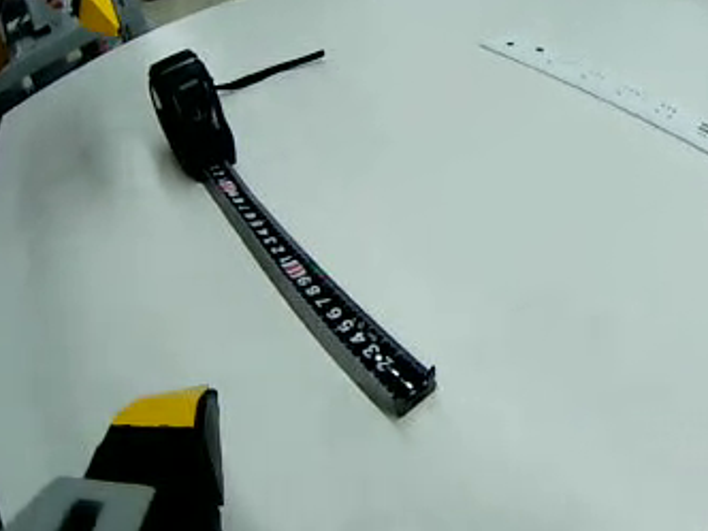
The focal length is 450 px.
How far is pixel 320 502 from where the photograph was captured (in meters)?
0.187

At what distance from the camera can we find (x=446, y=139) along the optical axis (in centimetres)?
33.5

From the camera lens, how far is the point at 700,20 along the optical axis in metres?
0.481

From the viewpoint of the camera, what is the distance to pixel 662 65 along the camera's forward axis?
1.264ft

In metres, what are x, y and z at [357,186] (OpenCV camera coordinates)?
(0.002, -0.055, 0.313)

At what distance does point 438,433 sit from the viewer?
19.9cm

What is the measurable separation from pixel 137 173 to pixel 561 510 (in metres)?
0.386

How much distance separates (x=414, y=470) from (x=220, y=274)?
0.539ft

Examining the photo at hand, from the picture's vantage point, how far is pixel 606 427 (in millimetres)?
182

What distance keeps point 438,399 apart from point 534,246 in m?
0.114

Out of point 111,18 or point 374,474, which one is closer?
point 374,474

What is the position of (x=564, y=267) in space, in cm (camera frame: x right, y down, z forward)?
(12.2, 0.4, 24.4)

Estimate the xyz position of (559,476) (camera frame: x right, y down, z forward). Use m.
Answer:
(0.084, 0.100, 0.174)

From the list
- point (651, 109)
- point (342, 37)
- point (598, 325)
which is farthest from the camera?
point (342, 37)

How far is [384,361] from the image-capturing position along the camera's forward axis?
21.2 centimetres

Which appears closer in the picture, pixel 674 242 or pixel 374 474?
pixel 374 474

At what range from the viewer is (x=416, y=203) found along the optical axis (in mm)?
294

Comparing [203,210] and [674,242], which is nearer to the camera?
[674,242]

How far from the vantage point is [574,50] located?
419mm

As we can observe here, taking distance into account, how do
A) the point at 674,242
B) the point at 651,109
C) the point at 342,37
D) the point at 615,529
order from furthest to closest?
the point at 342,37 > the point at 651,109 > the point at 674,242 > the point at 615,529

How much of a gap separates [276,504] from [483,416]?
10.7 centimetres

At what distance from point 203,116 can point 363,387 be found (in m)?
0.222

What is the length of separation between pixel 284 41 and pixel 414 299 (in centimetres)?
40.0
